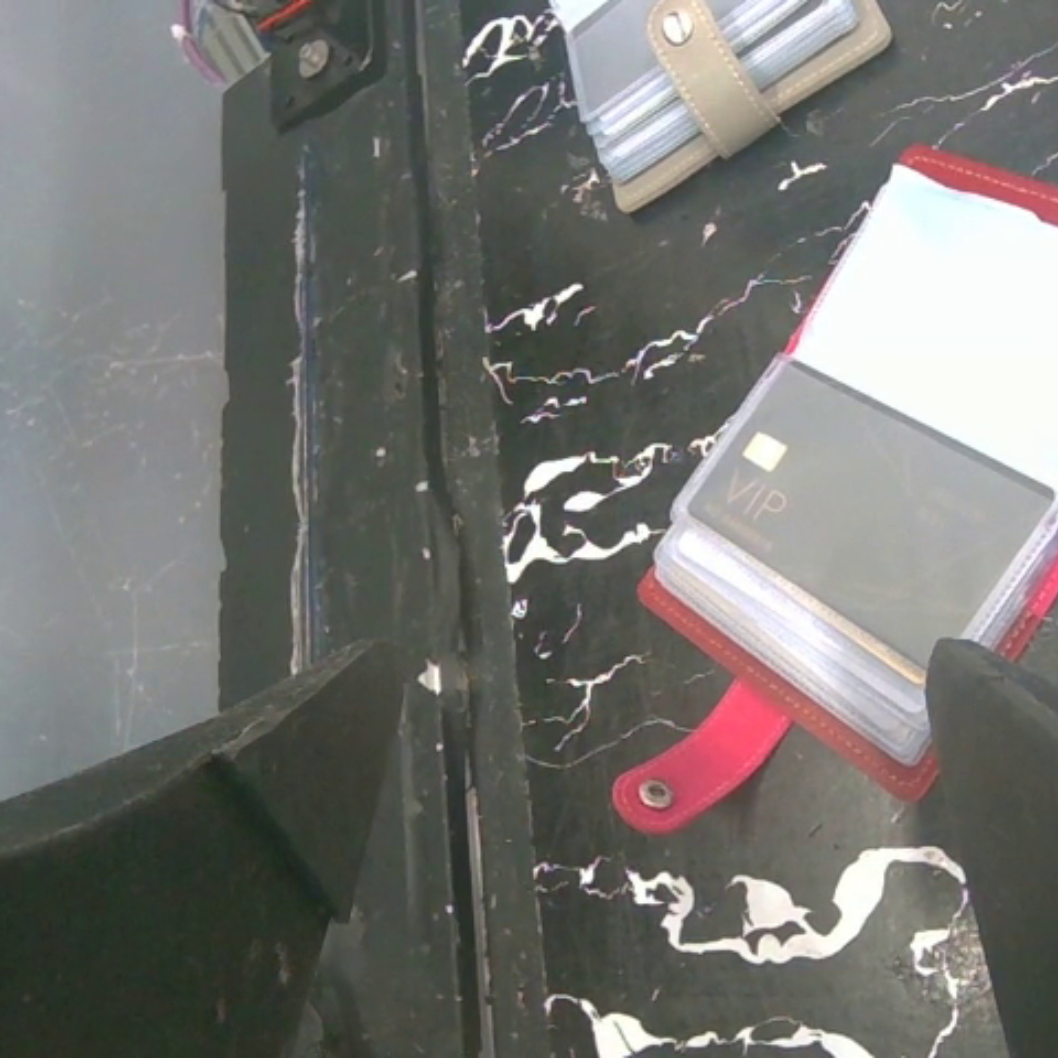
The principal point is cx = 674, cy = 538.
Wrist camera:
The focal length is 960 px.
Compute the position of the dark grey VIP card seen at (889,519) relative to the camera in meters. Axis convention: x forward, y left, z up.
(0.246, -0.055, 0.005)

